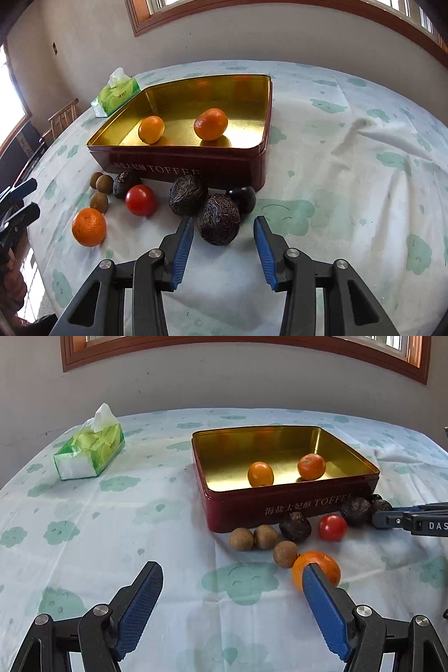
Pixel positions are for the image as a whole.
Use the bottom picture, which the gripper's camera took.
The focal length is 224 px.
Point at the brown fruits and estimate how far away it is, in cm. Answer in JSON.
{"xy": [265, 537], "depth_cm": 20.8}
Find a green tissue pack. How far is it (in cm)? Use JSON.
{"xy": [91, 452], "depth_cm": 31.0}
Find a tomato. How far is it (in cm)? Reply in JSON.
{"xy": [332, 526], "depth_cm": 21.5}
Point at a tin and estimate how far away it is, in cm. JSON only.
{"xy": [288, 509], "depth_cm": 24.3}
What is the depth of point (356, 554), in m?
0.209
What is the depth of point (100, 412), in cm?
32.6
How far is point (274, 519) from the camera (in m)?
0.247
